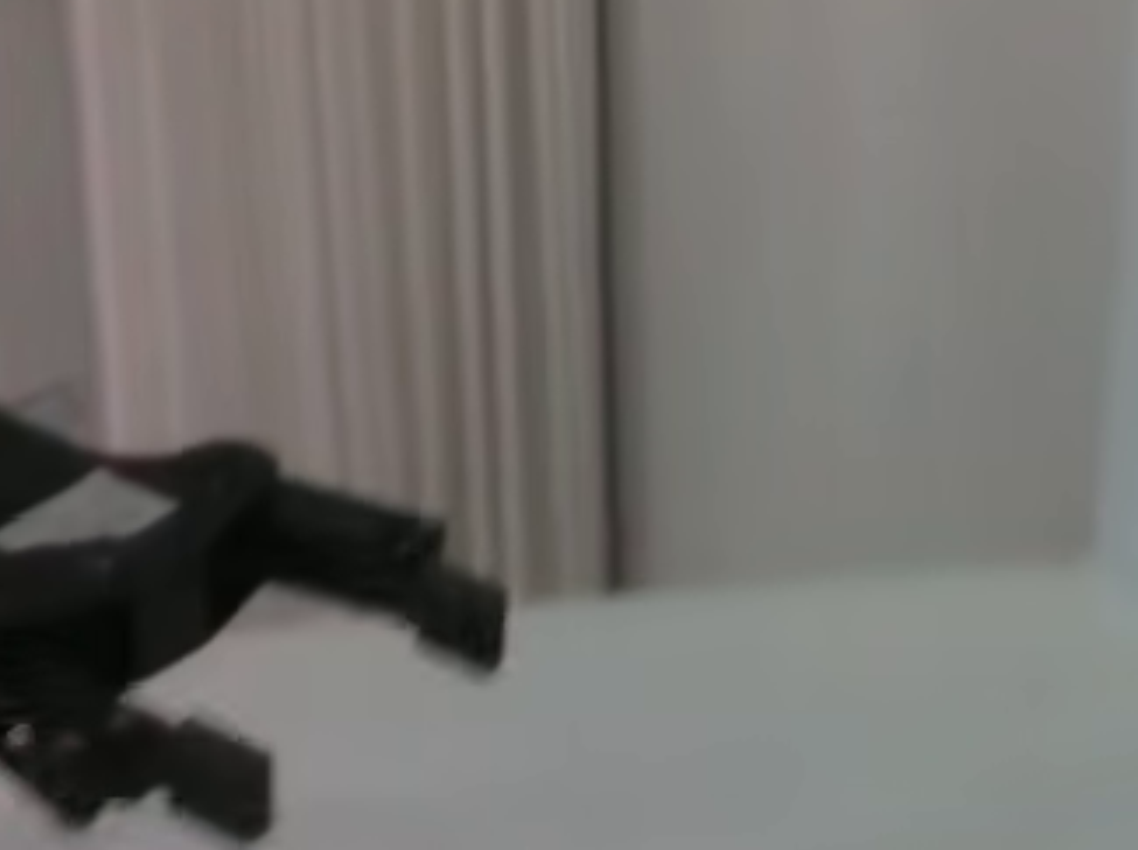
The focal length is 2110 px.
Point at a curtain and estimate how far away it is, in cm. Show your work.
Position in the image: (334, 197)
Edge pixels: (89, 225), (600, 214)
Span in pixels = √((600 - 89)² + (225 - 214)²) = 511 px
Real span ≈ 34.4 cm
Distance = focal length × real span / span in pixels = 2110 × 34.4 / 511 = 142.0 cm
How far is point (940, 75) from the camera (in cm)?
109.3
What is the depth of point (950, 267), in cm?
110.5
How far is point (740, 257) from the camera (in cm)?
136.2
